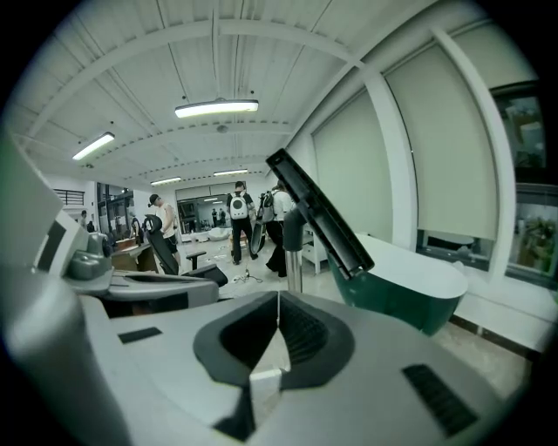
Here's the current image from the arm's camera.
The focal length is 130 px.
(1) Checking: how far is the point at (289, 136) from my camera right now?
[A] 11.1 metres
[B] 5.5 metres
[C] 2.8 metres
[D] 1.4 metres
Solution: C
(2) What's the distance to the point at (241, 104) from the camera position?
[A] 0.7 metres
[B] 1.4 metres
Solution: B
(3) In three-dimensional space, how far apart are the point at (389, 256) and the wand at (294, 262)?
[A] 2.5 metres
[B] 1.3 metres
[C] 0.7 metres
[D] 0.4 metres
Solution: B
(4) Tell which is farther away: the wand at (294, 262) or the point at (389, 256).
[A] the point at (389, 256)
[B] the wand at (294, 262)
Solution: A
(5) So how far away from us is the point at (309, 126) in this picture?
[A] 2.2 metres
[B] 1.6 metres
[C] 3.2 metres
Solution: A
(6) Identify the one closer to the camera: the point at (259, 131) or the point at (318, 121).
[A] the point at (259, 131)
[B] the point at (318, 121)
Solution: B
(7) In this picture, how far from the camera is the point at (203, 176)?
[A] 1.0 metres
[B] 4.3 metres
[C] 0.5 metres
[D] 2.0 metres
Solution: B
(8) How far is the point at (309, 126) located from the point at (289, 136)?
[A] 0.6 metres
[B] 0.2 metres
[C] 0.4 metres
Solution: A
